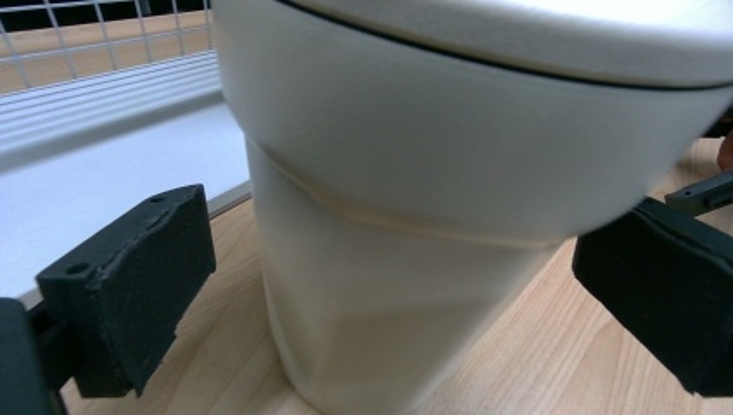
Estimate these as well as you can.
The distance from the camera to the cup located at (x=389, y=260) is 7.1 cm.
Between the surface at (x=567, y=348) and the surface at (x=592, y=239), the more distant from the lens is the surface at (x=567, y=348).
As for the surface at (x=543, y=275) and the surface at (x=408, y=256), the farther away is the surface at (x=543, y=275).
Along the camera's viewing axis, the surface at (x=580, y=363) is 16.8 cm out.
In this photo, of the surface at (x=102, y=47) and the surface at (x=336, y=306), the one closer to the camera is the surface at (x=336, y=306).
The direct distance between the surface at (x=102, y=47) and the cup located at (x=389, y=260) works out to 35.8 cm.
